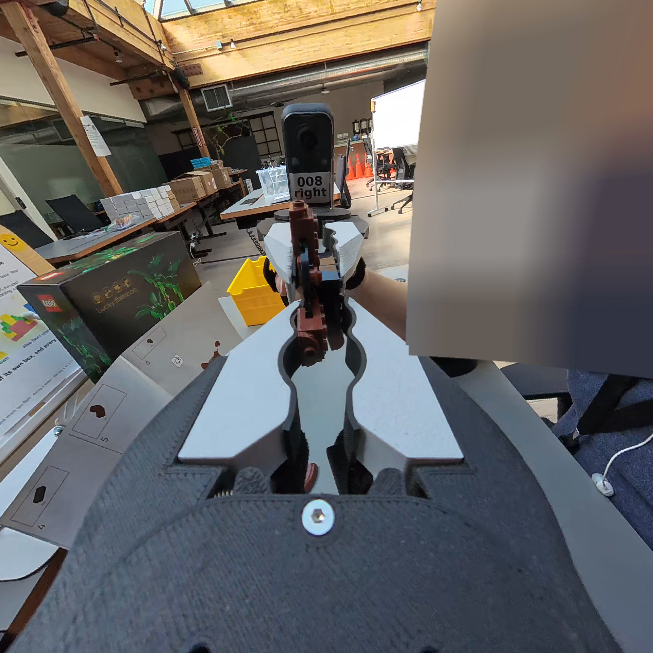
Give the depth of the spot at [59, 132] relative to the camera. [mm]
4610 millimeters
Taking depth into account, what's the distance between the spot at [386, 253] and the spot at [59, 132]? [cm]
593.1 centimeters
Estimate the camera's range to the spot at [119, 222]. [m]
2.416 meters
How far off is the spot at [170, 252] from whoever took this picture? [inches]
16.0 inches
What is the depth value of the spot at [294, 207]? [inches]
4.5 inches
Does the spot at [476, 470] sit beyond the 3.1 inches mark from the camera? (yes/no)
No
